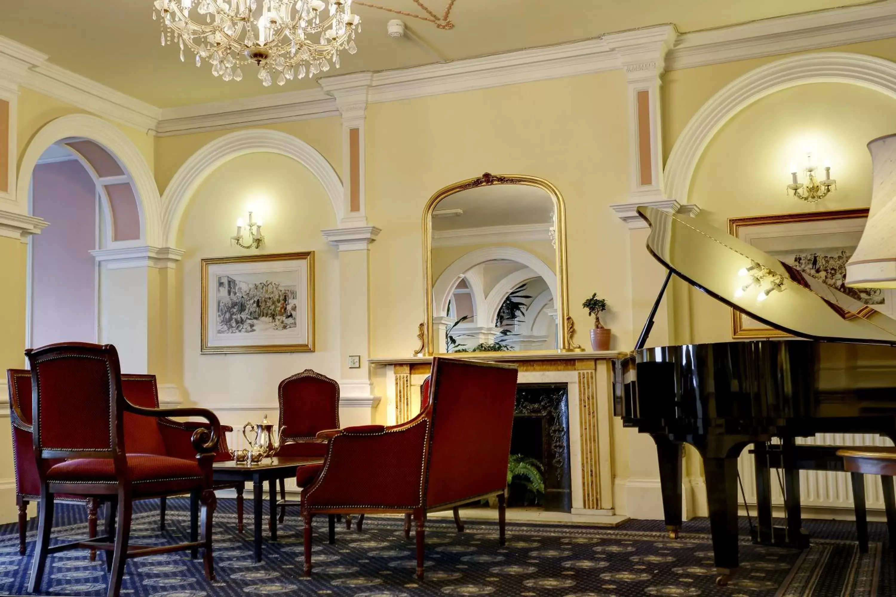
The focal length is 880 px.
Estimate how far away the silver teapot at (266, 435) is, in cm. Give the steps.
Edge pixels: (264, 415), (264, 458)
Physical span ≈ 23.7 cm
Span in the image = 458 - 415 = 43 px
Depth = focal length × physical span / span in the image = 880 × 23.7 / 43 = 485.0 cm
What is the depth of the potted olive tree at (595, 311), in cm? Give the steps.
Edge pixels: (593, 293), (601, 351)
Physical span ≈ 39.6 cm
Span in the image = √((601 - 593)² + (351 - 293)²) = 59 px
Depth = focal length × physical span / span in the image = 880 × 39.6 / 59 = 590.6 cm
